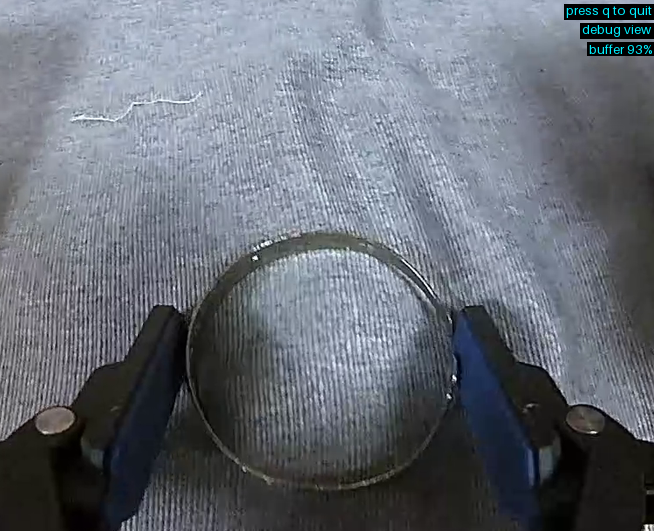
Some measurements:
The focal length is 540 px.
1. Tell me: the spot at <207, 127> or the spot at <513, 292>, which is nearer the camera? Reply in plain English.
The closer one is the spot at <513, 292>.
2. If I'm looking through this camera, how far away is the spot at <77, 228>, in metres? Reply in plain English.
0.138 metres from the camera.
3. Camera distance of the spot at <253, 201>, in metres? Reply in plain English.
Roughly 0.141 metres from the viewpoint.
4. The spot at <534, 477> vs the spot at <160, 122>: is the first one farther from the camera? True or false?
false
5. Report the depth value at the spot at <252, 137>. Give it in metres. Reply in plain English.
About 0.151 metres.
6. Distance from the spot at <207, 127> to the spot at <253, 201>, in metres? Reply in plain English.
~0.031 metres
